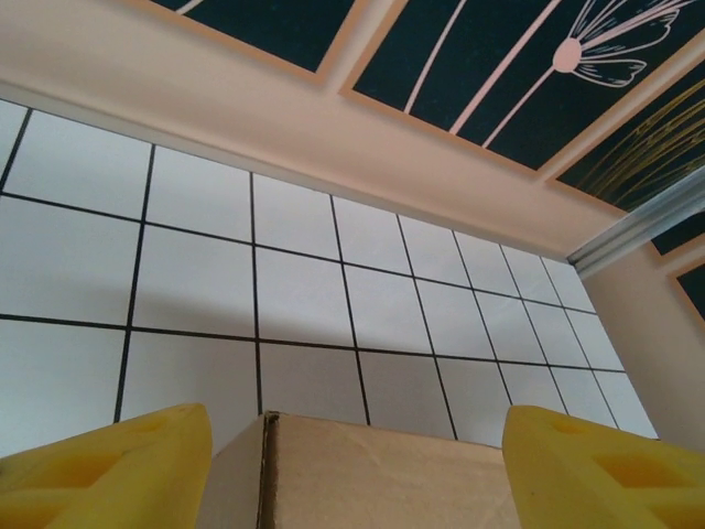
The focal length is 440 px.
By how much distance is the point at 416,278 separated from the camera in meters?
0.524

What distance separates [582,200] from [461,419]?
0.438 metres

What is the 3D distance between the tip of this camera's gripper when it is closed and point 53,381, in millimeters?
268

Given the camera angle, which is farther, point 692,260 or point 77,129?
point 692,260

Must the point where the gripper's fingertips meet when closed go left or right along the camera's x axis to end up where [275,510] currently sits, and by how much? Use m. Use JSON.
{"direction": "left", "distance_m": 0.028}

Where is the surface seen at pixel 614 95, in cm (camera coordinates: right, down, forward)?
(31.6, -20.6, 51.7)

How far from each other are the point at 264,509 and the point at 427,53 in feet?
1.402

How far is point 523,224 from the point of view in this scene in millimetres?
714

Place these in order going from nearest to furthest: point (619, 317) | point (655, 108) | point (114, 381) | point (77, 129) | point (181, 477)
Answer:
1. point (181, 477)
2. point (114, 381)
3. point (77, 129)
4. point (655, 108)
5. point (619, 317)

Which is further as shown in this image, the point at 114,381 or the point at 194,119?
the point at 194,119

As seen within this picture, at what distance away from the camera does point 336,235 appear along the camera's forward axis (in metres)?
0.491

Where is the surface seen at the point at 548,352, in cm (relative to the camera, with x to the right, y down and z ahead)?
(26.7, 11.5, 58.6)

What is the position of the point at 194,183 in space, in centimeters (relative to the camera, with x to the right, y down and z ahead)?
(-15.2, -8.1, 42.4)

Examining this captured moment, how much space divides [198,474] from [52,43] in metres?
0.431

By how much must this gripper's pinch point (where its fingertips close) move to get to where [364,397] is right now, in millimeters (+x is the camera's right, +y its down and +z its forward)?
(11, 84, 300)

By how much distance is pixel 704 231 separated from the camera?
2.213ft

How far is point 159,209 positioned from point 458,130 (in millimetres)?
352

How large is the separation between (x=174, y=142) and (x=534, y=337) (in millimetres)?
503

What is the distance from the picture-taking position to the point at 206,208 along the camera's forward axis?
0.415 meters

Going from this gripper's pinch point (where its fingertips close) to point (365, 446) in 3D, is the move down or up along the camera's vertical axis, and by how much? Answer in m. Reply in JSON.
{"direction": "down", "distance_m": 0.043}

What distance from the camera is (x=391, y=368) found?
0.429m

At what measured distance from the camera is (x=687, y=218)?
0.694 metres

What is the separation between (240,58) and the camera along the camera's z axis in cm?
41.0

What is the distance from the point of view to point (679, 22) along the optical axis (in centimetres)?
45.0

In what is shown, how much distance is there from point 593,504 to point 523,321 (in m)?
0.573

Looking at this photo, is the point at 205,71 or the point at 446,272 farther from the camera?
the point at 446,272

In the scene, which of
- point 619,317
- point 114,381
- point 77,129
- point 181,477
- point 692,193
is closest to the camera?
point 181,477
